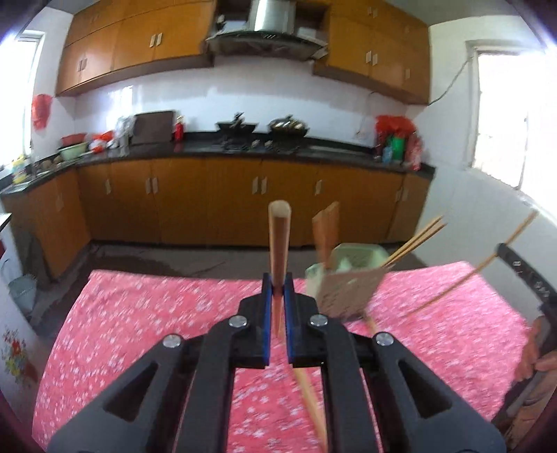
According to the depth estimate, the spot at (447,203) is 1.41 metres from the camera.
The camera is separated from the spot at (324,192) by 1.51 metres.
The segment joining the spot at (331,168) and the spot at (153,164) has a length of 1.23 metres.
